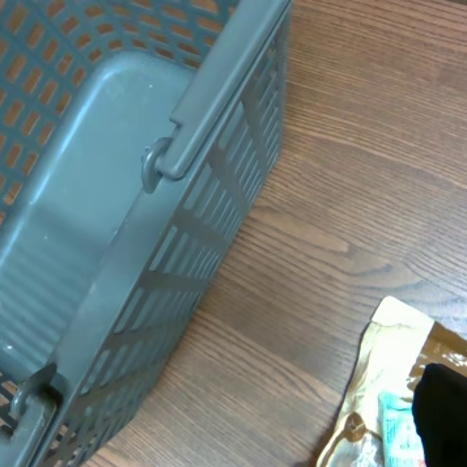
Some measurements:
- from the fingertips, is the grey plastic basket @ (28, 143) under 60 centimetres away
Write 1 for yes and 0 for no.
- 1
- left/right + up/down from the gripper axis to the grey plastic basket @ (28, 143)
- left: 17.1 centimetres; down: 3.4 centimetres
